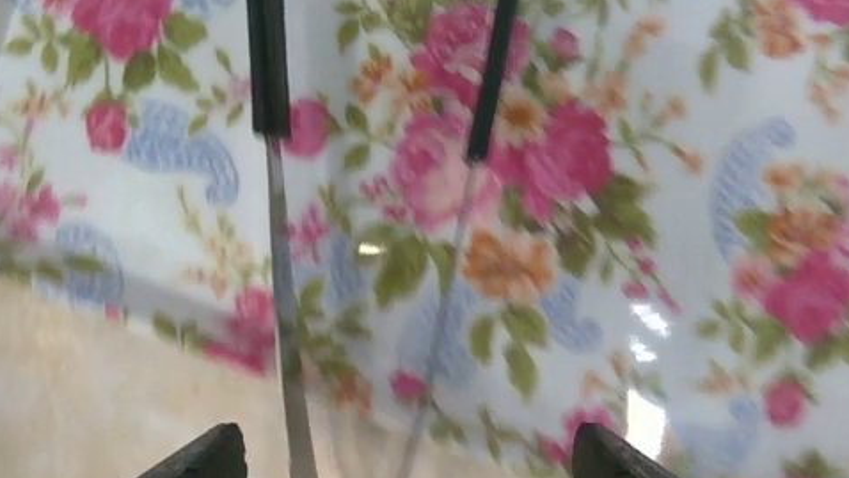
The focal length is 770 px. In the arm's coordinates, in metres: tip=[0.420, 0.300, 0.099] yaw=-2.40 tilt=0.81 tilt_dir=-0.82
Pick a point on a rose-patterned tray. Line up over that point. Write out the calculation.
Rose-patterned tray: pixel (830, 87)
Where the gripper would land: (417, 393)
Error right in the image ≈ 0.111 m
Error up in the image ≈ 0.083 m
Image right, in the arm's axes = (cos(yaw), sin(yaw)) = (cos(-2.40), sin(-2.40)) = (-0.737, -0.675)
Image up, in the arm's axes = (-sin(yaw), cos(yaw)) = (0.675, -0.737)
Move = error right * image right + error up * image up = 0.111 * (-0.737, -0.675) + 0.083 * (0.675, -0.737) = (-0.026, -0.136) m
Target = tip + move = (0.420, 0.300) + (-0.026, -0.136) = (0.394, 0.164) m
Length of the move = sqrt((-0.026)^2 + (-0.136)^2) = 0.138 m
Lined up before moving (within 0.02 m)? 0.138 >= 0.02, so no
